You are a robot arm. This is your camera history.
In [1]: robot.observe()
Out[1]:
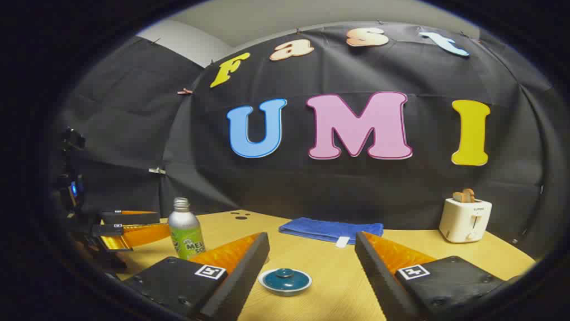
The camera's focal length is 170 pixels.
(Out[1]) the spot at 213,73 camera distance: 34 inches.
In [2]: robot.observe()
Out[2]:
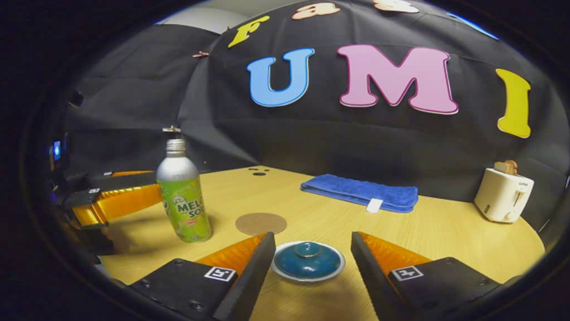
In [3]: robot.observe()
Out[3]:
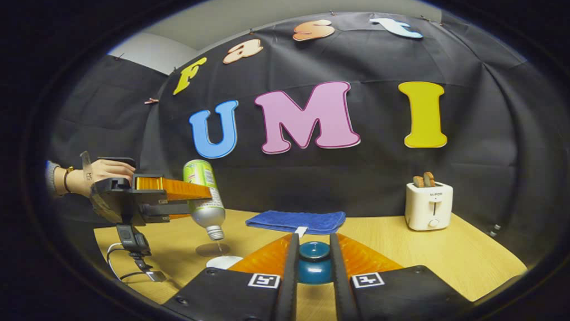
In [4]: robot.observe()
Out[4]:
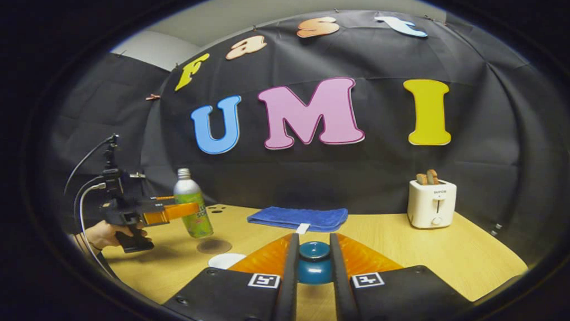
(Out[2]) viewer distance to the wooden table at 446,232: 8 inches.
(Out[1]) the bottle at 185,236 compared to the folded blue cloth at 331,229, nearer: The bottle.
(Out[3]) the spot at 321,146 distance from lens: 22 inches.
